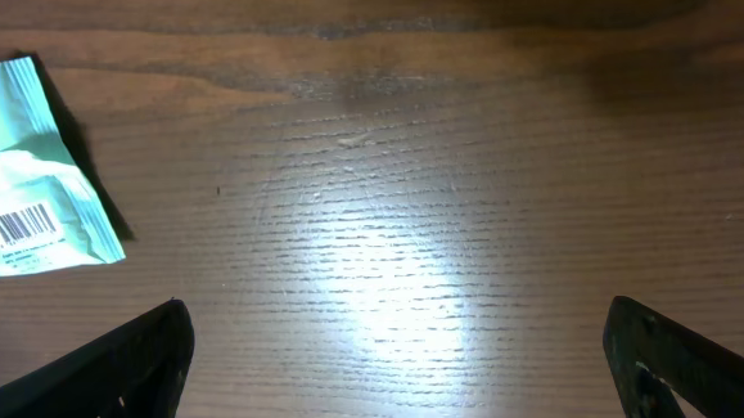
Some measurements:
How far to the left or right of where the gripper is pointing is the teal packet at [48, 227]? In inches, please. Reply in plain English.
Lining my fingers up with the teal packet at [48, 227] takes a sideways move of 5.5in left.
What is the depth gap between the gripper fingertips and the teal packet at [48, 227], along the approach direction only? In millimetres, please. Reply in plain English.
The axial distance from the jaws to the teal packet at [48, 227] is 73mm.
